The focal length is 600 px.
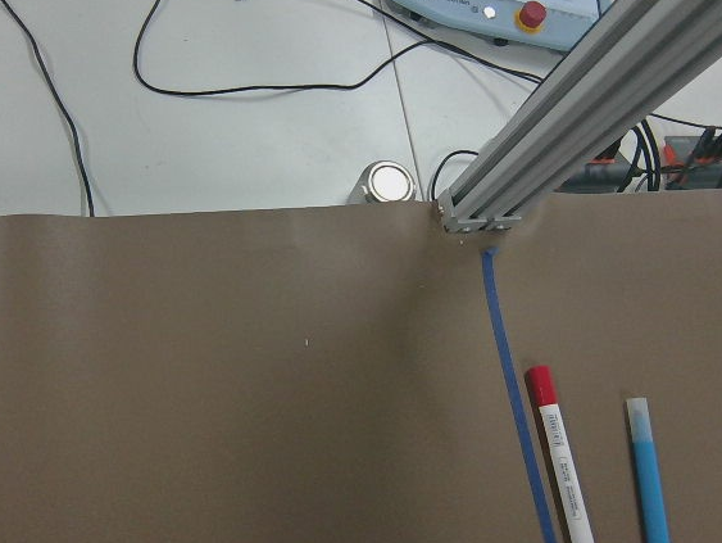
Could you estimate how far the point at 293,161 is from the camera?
2.007 feet

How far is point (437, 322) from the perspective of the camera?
0.479 metres

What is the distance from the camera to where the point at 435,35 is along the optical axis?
2.334 feet

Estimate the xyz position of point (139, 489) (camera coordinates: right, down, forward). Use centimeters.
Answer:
(-14.4, 14.2, 38.5)

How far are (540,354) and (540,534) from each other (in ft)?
0.450

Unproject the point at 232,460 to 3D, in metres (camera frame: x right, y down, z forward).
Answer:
(-0.088, 0.129, 0.406)

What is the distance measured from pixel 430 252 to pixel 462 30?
359 millimetres

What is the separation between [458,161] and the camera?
66.6 cm

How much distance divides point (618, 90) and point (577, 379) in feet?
0.838

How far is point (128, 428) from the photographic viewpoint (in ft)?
1.296

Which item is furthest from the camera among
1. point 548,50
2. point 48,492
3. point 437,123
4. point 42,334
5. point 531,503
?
point 548,50

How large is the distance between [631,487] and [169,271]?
1.307 ft

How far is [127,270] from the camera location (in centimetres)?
42.7

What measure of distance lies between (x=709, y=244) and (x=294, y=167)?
1.370 feet

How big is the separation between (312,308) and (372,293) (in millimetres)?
51

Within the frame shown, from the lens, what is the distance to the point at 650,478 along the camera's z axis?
47.4 centimetres

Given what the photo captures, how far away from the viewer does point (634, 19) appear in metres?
0.298

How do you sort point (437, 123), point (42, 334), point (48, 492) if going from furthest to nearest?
point (437, 123)
point (42, 334)
point (48, 492)

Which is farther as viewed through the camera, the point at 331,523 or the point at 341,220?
the point at 341,220

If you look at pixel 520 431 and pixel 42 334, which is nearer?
pixel 42 334

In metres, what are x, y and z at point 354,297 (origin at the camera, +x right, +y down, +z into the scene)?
(-0.005, 0.020, 0.467)

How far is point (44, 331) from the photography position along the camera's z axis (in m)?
0.400

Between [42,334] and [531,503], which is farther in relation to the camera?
[531,503]
